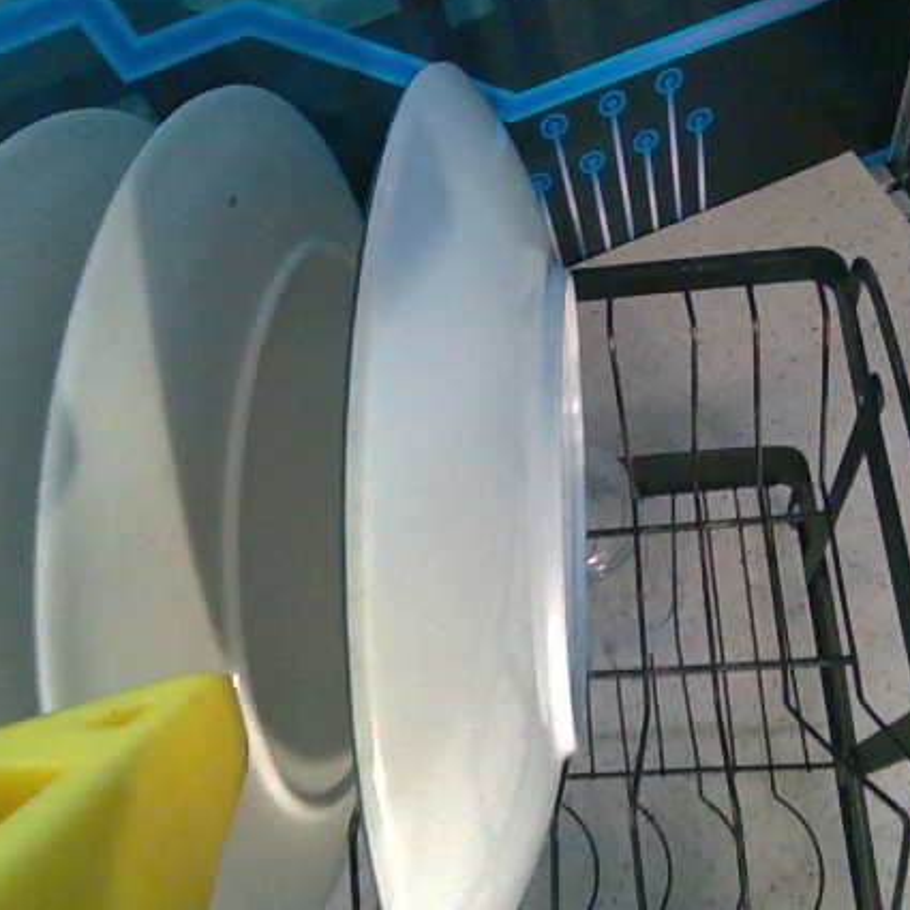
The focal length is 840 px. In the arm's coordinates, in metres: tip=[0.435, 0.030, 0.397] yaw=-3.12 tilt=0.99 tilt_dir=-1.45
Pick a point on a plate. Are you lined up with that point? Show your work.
Plate: pixel (191, 461)
Going straight down, the gripper lands at: (691, 846)
Gap right in the picture ≈ -0.065 m
Gap up in the picture ≈ 0.043 m
Picture right, in the arm's axes = (cos(yaw), sin(yaw)) = (cos(-3.12), sin(-3.12)) = (-1.000, -0.022)
Picture up, in the arm's axes = (-sin(yaw), cos(yaw)) = (0.022, -1.000)
Move = gap right × picture right + gap up × picture up = -0.065 × (-1.000, -0.022) + 0.043 × (0.022, -1.000) = (0.066, -0.042) m
Goal = tip + move = (0.435, 0.030) + (0.066, -0.042) = (0.501, -0.012) m
Distance to move = √(0.066² + (-0.042)²) = 0.078 m
Lined up (within 0.02 m)? 0.078 ≥ 0.02, so no
